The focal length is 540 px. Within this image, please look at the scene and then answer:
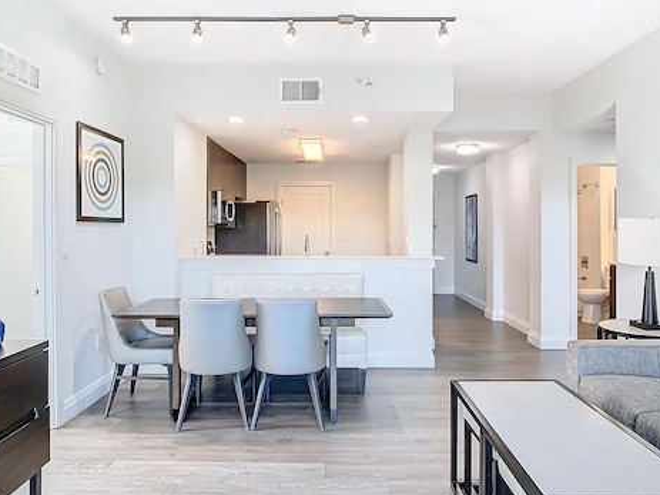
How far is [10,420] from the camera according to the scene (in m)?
2.24

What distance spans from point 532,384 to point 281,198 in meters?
6.83

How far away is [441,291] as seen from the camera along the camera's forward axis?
11.0m

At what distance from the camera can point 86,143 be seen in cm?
387

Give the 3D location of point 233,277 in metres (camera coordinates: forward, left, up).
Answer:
(4.81, 0.87, -0.26)

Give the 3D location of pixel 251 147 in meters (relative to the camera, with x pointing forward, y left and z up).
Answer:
(6.87, 1.01, 1.29)

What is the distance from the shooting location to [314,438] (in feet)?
11.2

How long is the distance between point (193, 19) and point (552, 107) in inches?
160

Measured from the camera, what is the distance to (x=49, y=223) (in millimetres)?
3451

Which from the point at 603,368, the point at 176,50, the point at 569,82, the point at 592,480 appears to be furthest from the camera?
the point at 569,82

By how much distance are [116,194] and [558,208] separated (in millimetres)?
4466

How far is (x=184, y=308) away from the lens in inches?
138

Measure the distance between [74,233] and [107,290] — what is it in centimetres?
51

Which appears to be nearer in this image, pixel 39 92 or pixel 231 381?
pixel 39 92

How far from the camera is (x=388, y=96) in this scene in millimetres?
4691

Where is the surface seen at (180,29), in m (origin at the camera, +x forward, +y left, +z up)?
(3.84, 1.09, 1.58)

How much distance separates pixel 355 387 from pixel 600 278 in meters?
5.23

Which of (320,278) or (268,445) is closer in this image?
(268,445)

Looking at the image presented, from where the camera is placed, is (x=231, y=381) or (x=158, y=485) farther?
(x=231, y=381)

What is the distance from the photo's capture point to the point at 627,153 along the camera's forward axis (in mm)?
4336

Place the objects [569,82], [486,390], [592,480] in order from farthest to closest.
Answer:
[569,82] → [486,390] → [592,480]

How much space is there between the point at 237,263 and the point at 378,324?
1441mm

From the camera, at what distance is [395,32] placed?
153 inches
